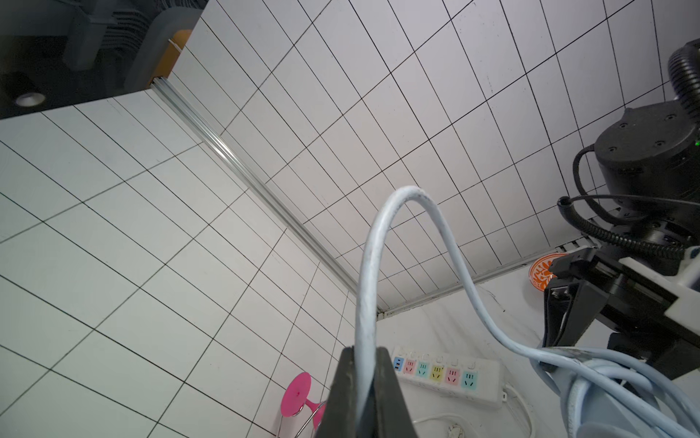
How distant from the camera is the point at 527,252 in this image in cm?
72.4

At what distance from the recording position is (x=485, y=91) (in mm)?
519

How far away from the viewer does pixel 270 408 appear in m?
0.528

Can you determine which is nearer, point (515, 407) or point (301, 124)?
point (515, 407)

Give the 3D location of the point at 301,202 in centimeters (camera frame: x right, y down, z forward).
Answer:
(-18.3, -5.1, 73.9)

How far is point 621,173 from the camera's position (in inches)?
8.50

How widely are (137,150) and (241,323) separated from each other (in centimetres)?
41.2

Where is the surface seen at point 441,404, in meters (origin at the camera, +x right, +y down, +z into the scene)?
(0.183, 0.399, 0.570)

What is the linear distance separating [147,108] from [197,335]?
1.619ft

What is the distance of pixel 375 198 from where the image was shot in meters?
0.696

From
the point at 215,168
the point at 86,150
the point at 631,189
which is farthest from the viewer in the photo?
the point at 215,168

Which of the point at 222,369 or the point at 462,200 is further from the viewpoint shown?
the point at 462,200

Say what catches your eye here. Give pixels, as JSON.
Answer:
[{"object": "cord", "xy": [378, 235]}]

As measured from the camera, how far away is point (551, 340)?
227 mm

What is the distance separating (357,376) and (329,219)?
0.691 metres

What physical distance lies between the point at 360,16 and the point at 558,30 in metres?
0.366

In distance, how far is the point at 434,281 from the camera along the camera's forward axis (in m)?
0.840

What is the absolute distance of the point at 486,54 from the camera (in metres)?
0.485
